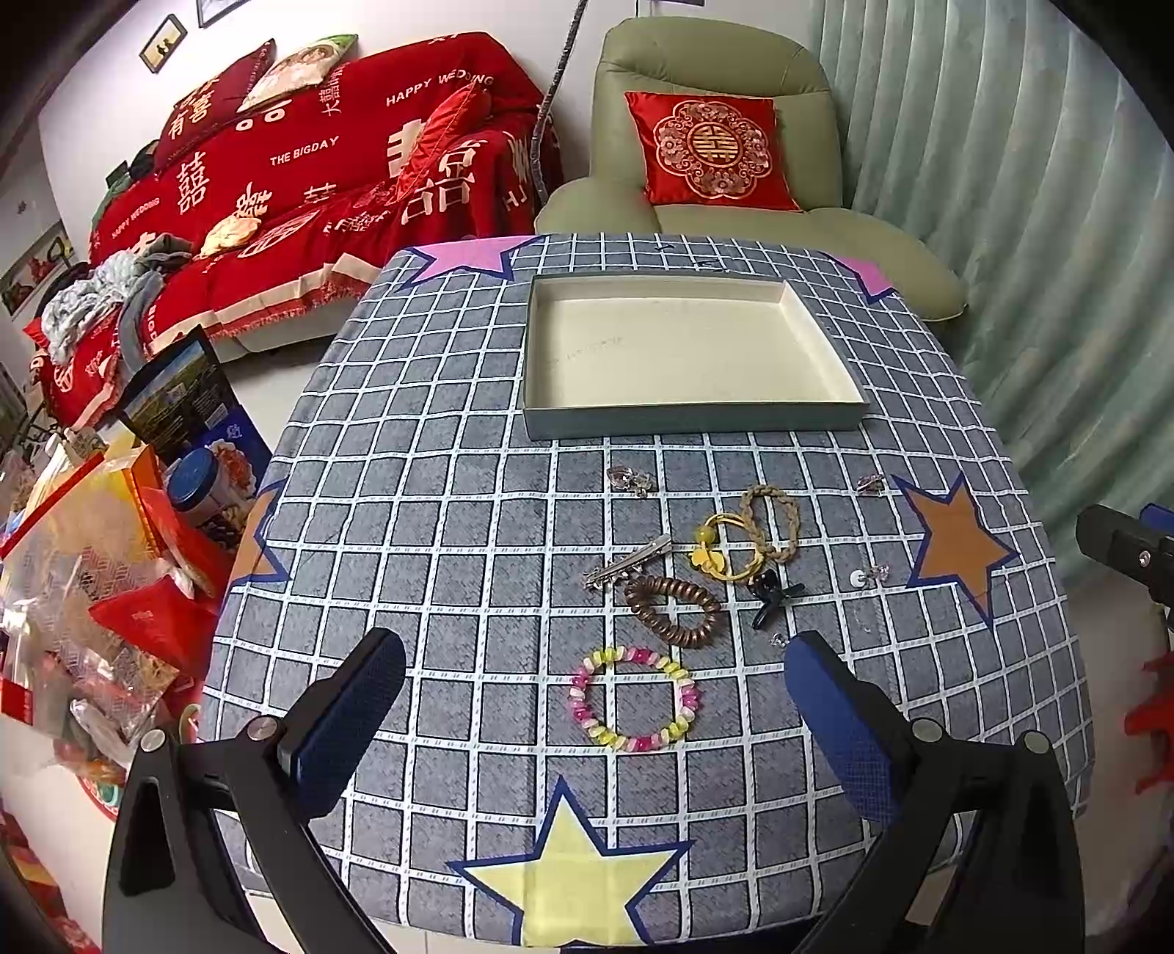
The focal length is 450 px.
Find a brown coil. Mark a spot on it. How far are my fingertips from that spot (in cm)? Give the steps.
Where the fingertips would meet: pixel (591, 619), depth ≈ 13.1 cm
Brown coil: pixel (637, 594), depth ≈ 26.4 cm
Forward = object depth - fingertip depth = 26.4 - 13.1 = 13.3 cm
Right of the fingertips ≈ 2.7 cm
Down from the fingertips ≈ 2.0 cm
Total distance = √(forward² + right² + down²) = √(13.3² + 2.7² + 2.0²) = 13.7 cm
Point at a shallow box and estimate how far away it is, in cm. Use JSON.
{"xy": [629, 352], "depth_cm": 41.5}
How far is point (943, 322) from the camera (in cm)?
88.1
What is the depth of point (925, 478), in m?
0.33
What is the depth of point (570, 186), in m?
1.01
